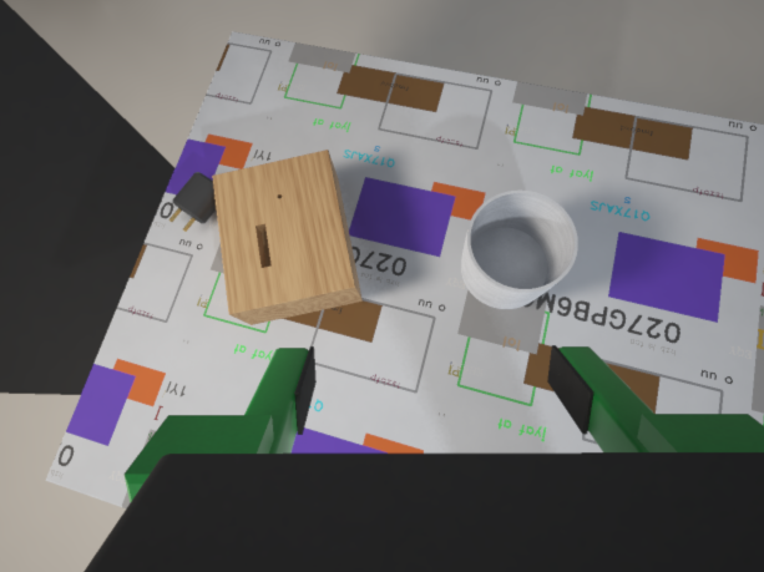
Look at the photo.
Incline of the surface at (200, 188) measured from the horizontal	1°
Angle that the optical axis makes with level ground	75°
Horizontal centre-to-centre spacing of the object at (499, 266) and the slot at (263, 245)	217 mm
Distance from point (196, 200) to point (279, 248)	119 mm
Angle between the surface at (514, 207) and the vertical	1°
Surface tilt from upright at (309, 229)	90°
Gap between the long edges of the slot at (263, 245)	9 mm
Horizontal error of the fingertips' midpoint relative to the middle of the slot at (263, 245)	183 mm
